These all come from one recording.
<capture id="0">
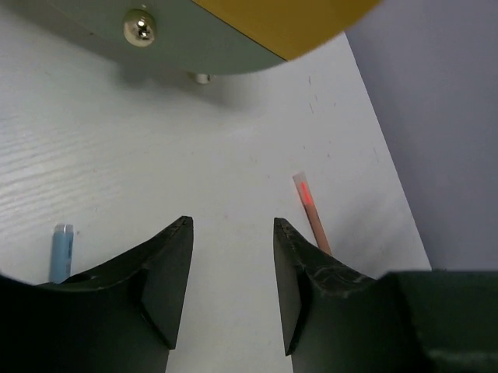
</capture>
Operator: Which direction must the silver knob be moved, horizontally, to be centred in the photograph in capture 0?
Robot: Right
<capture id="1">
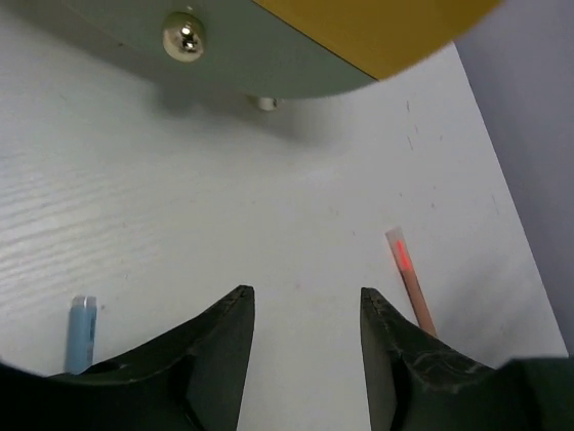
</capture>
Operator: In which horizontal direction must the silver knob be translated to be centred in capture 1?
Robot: Right
